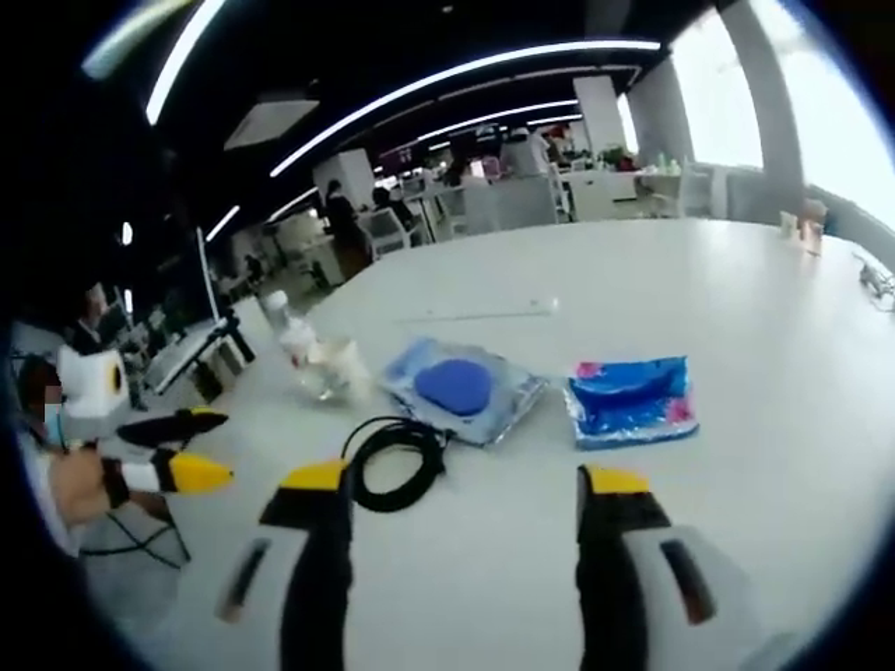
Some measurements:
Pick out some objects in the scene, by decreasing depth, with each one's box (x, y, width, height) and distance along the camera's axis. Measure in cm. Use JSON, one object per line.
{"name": "office chair", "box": [358, 208, 53, 53], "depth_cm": 274.6}
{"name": "office chair", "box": [548, 162, 23, 59], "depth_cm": 255.3}
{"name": "office chair", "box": [435, 187, 31, 52], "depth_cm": 247.8}
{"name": "clear plastic bottle", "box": [264, 291, 53, 78], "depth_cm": 36.2}
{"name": "blue oval object", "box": [414, 359, 78, 58], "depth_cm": 33.8}
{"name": "blue plastic packet", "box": [380, 338, 167, 108], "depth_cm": 31.4}
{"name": "black coiled cable", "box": [341, 417, 109, 96], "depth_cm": 28.1}
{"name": "blue plastic packet", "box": [564, 356, 134, 94], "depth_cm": 25.0}

